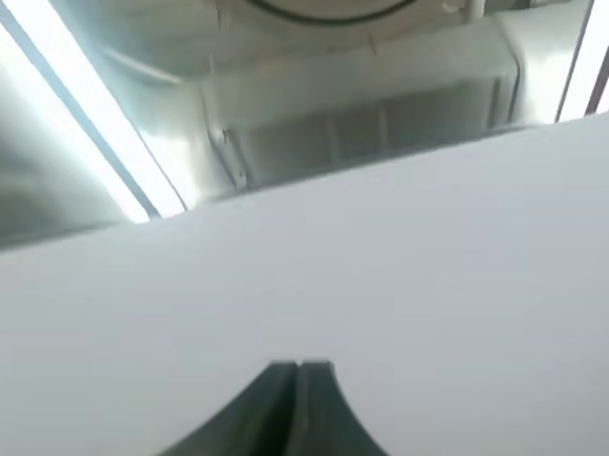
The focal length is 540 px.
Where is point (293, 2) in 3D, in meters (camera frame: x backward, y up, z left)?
(-1.794, 0.742, 0.032)

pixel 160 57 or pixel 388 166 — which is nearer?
pixel 388 166

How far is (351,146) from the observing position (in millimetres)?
2582

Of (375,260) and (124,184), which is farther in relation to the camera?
(124,184)

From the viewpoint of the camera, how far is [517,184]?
2.017 feet

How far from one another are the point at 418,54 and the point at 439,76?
14.4cm

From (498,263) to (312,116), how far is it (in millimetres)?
1917

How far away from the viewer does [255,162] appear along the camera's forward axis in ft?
8.693

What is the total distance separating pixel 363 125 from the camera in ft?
8.077

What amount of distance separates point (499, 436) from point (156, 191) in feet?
7.191

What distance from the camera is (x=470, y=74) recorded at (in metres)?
2.199

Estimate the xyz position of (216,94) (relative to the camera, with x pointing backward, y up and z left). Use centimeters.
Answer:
(-249.4, 60.4, 39.1)

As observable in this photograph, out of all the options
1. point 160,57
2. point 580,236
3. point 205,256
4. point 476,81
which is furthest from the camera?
point 160,57

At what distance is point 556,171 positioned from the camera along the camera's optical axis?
612mm

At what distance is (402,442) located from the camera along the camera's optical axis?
49.7 cm

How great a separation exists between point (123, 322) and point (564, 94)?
6.620ft

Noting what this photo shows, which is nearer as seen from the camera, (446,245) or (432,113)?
(446,245)

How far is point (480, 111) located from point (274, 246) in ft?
6.674

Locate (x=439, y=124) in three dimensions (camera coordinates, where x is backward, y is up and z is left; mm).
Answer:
(-2473, 485, -631)

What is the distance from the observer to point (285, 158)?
2.629 metres

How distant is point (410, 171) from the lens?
2.164 feet

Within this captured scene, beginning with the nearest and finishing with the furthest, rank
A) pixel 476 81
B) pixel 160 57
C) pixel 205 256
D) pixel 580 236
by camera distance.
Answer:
pixel 580 236 < pixel 205 256 < pixel 476 81 < pixel 160 57

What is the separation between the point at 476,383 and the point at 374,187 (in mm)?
266
